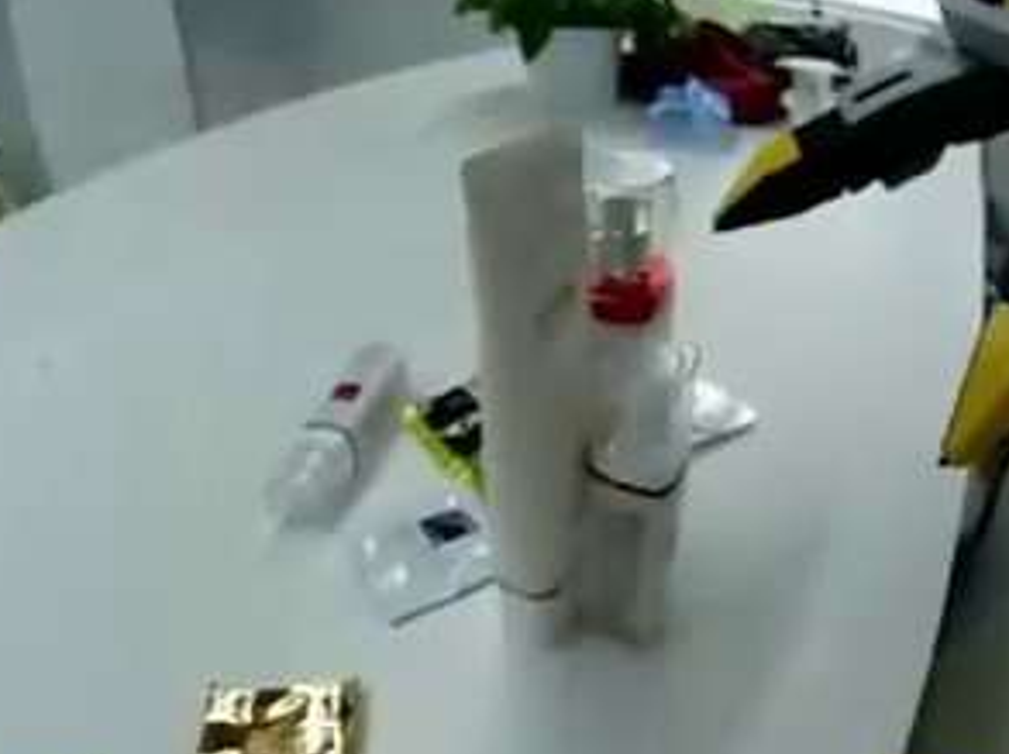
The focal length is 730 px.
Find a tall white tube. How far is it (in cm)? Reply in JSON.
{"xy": [521, 383], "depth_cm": 19.8}
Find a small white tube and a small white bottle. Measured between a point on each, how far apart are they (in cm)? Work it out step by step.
Small white tube: at (332, 432), depth ≈ 35.0 cm
Small white bottle: at (642, 514), depth ≈ 22.8 cm
Difference in the image plane ≈ 12.4 cm
Depth difference = 35.0 - 22.8 = 12.2 cm
Total distance = √(difference in the image plane² + depth difference²) = √(12.4² + 12.2²) = 17.4 cm
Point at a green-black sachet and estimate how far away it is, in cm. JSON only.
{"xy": [442, 421], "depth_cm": 39.2}
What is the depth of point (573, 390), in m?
0.214
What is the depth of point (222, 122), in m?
2.996
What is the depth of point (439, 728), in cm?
25.4
